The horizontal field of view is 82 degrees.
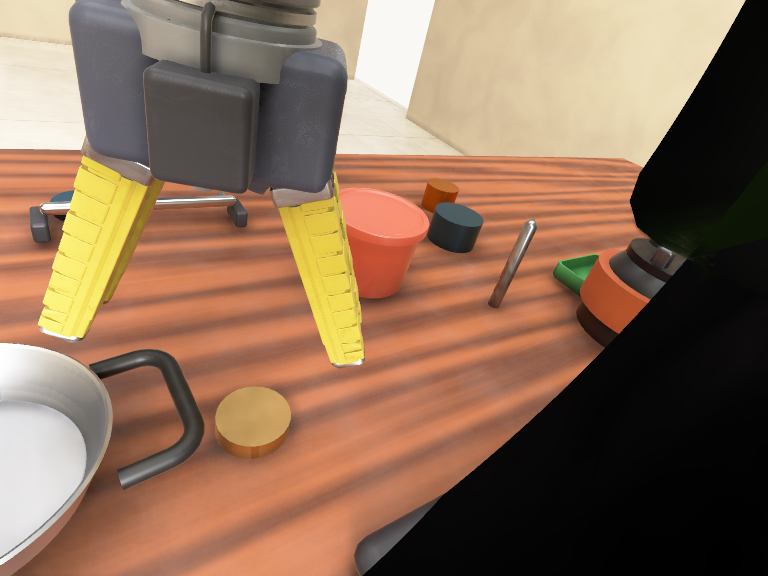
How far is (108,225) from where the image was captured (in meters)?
0.183

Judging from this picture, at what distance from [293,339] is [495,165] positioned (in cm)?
64.4

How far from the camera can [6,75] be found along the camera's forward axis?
266.3cm

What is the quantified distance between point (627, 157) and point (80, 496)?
9.489 feet

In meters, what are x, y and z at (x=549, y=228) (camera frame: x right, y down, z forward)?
(0.245, -0.088, 0.651)

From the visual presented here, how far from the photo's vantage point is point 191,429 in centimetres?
21.7

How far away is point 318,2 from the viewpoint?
0.157 m

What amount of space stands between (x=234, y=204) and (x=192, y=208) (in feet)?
0.179

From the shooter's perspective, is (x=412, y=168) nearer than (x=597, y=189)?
Yes

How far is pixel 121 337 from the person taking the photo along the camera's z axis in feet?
1.004

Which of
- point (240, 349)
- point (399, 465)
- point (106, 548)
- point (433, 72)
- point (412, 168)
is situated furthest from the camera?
point (433, 72)

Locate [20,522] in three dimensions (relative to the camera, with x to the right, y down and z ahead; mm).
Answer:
(-155, 100, 187)

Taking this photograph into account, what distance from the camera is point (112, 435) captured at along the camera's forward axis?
24.9cm

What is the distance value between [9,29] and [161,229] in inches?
166.93

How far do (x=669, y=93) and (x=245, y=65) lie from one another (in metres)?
2.792

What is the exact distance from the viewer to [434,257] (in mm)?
500

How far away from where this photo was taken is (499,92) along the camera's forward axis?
3.156 metres

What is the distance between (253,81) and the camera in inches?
5.72

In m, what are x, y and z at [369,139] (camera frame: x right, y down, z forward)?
(-0.108, -1.110, 3.289)

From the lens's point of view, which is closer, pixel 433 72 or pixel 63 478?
pixel 63 478

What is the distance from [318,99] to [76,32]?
0.078 m

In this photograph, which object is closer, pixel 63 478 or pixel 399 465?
pixel 63 478

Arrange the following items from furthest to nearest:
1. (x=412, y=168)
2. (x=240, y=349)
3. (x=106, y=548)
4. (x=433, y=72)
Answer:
1. (x=433, y=72)
2. (x=412, y=168)
3. (x=240, y=349)
4. (x=106, y=548)
